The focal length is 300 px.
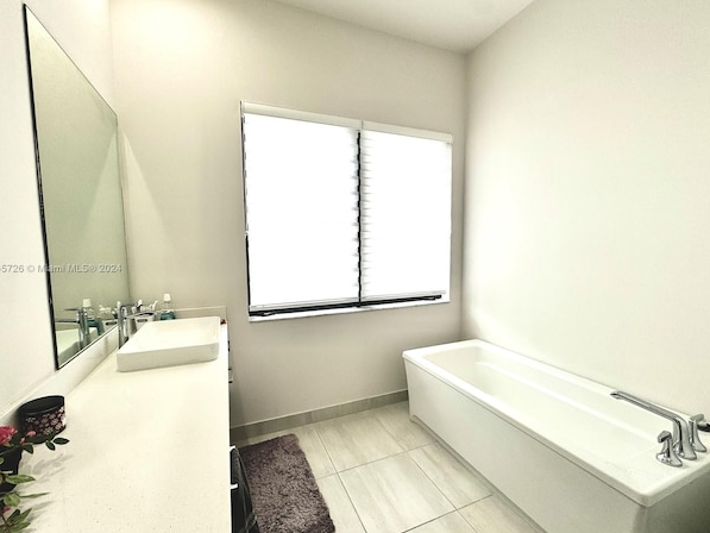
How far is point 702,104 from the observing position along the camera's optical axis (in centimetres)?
142

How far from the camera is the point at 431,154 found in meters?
2.68

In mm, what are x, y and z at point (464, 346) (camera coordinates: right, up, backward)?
(917, -677, -2569)

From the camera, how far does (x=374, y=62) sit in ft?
7.76

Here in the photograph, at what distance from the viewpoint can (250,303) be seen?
2.15 meters

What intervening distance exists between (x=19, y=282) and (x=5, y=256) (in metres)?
0.10

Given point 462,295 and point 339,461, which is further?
point 462,295

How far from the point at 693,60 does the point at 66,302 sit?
2.95m

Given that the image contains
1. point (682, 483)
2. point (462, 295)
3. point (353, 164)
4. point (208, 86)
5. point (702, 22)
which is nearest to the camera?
point (682, 483)

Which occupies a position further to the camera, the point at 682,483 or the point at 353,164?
the point at 353,164

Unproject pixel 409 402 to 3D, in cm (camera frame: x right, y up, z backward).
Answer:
(43, -109, -243)

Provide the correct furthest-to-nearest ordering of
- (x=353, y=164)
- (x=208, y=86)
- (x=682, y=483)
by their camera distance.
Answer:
(x=353, y=164), (x=208, y=86), (x=682, y=483)

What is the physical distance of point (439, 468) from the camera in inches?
74.5

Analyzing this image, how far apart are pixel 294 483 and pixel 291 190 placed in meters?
1.86

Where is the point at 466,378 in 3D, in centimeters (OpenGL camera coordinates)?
(93, -94, -255)

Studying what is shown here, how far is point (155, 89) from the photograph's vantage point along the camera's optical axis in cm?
184

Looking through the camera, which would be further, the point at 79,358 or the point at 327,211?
the point at 327,211

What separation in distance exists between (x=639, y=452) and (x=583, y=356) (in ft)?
1.86

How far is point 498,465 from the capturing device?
1632 mm

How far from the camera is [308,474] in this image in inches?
71.4

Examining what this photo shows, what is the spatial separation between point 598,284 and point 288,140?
2195mm

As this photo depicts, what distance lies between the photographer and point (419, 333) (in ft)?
8.94

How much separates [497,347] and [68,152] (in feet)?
9.65
